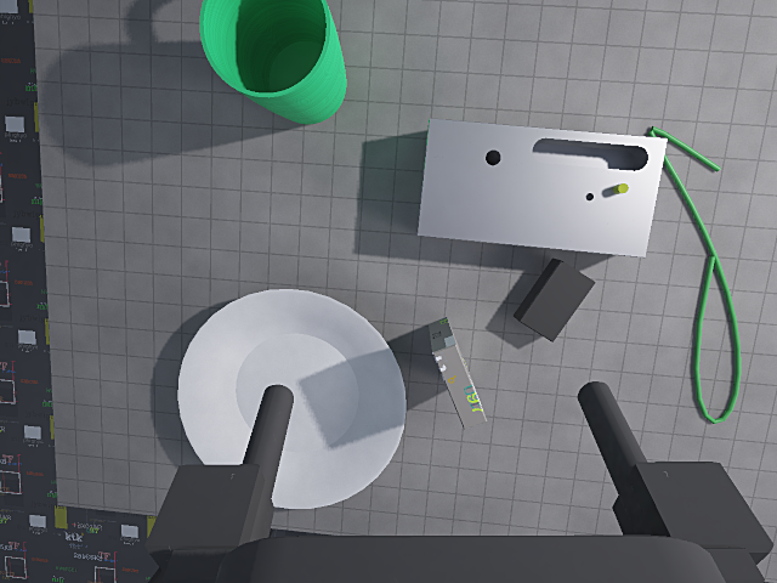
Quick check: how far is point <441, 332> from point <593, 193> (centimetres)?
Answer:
14 centimeters
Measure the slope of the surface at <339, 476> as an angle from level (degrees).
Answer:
30 degrees
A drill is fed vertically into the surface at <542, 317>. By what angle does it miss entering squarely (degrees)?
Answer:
0 degrees
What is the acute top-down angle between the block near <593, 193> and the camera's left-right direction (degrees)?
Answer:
5 degrees
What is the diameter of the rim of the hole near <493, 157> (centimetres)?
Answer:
1 centimeter
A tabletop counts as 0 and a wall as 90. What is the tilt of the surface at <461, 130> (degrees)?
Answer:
0 degrees
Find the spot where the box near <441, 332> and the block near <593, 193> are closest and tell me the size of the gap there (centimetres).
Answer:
6 centimeters
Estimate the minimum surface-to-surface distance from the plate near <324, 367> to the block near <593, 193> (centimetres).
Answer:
8 centimeters
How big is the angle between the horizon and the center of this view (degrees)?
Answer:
81 degrees
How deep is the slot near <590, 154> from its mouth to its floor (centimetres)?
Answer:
2 centimeters
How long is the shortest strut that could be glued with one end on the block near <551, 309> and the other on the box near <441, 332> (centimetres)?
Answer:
5 centimeters
